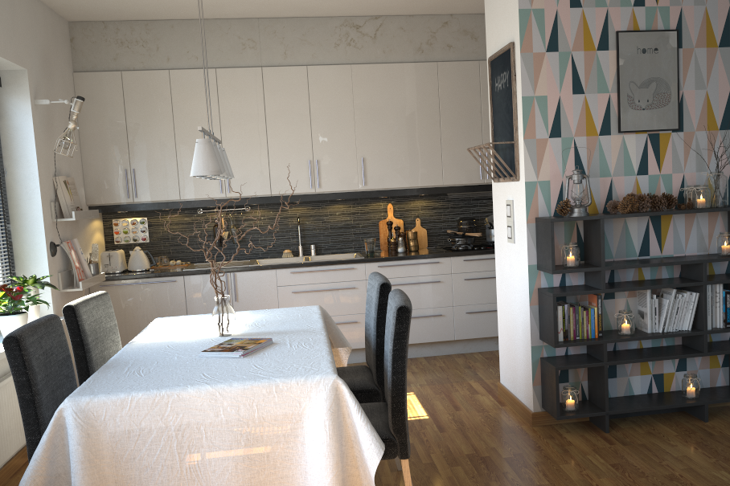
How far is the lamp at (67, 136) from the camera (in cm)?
462.4
